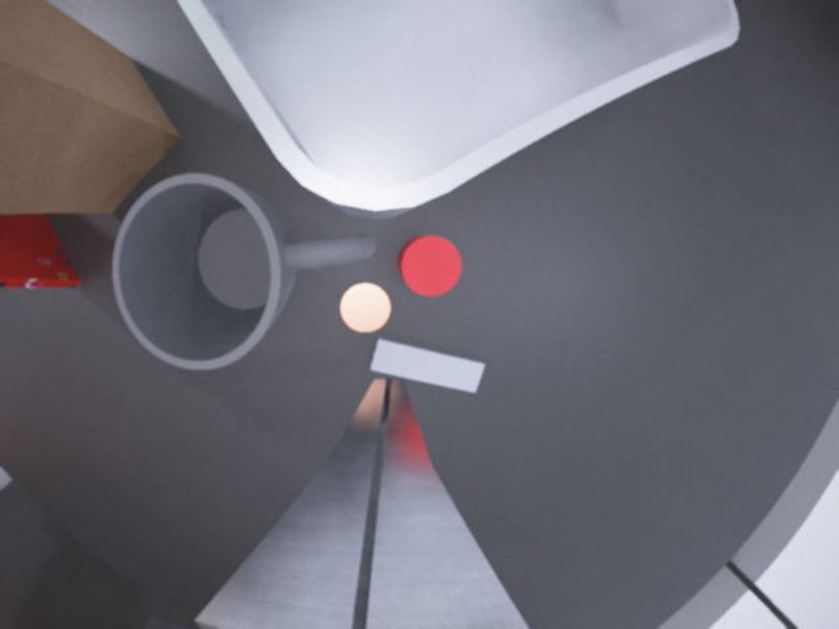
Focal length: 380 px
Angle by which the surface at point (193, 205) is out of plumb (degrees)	6
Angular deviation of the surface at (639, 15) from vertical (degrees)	0
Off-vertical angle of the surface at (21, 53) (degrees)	0
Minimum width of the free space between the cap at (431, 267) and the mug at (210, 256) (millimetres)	16
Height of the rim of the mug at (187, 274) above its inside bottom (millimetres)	64
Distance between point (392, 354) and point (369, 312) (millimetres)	25
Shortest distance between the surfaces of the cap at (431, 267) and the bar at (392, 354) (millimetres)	31
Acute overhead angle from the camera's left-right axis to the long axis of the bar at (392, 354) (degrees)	16
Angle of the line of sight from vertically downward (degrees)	15
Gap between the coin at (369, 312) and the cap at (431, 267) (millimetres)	12
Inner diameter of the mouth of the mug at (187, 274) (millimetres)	64
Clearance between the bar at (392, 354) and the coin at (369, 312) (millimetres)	5
